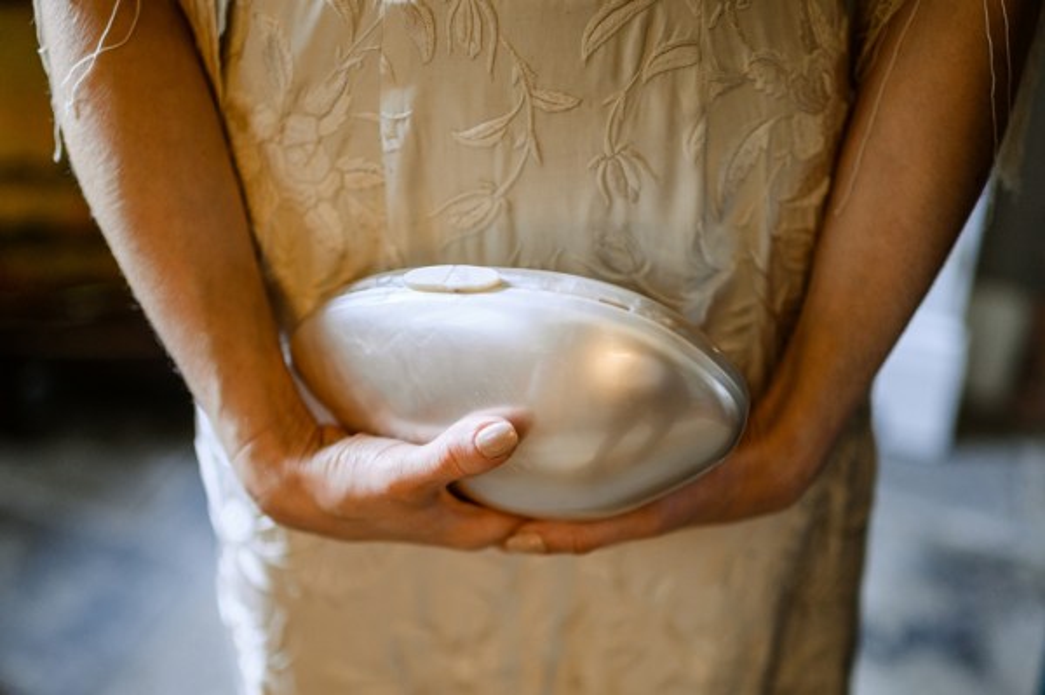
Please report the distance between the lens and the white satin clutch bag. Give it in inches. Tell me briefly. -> 26.4 in, roughly.
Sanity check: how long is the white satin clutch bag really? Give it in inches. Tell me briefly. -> I'd say 7.9 in.
